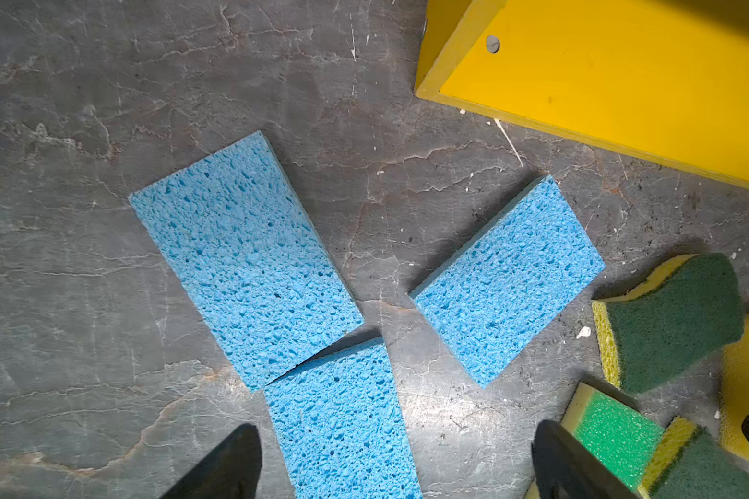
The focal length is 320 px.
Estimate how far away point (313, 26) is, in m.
0.193
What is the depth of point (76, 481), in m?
0.183
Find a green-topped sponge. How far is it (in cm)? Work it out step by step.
Pixel: (679, 316)
Opposite edges: (601, 357), (737, 282)
Apparent size = √((737 − 601)² + (357 − 282)²) = 155 px
Physical size ≈ 11.6 cm
Distance = focal length × physical size ÷ apparent size = 320 × 11.6 ÷ 155 = 23.9 cm
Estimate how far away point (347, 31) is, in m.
0.197
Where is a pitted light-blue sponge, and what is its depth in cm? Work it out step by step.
Pixel: (224, 220)
Opposite edges: (189, 295), (310, 222)
Apparent size = √((310 − 189)² + (295 − 222)²) = 141 px
Physical size ≈ 7.5 cm
Distance = focal length × physical size ÷ apparent size = 320 × 7.5 ÷ 141 = 17.0 cm
